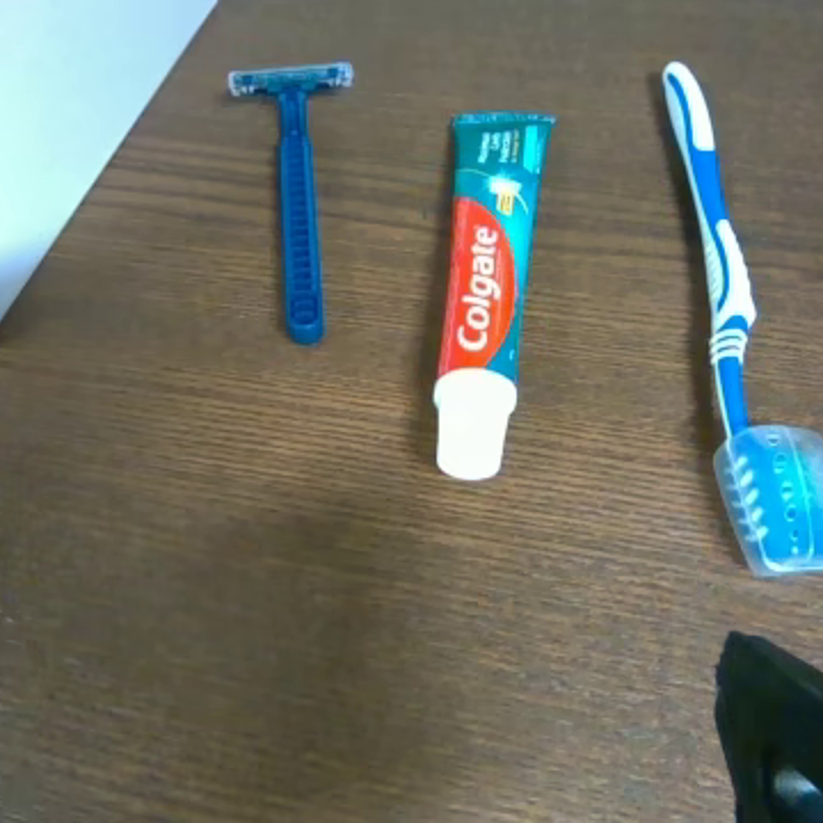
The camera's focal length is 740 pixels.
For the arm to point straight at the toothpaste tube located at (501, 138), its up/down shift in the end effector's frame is 5.0 cm up.
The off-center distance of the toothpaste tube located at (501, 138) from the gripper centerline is 5.9 cm right.
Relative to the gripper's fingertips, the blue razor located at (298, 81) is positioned 1.2 cm left, 6.8 cm up and 23.4 cm forward.
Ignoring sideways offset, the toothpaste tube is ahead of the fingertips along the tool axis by 19.4 cm.
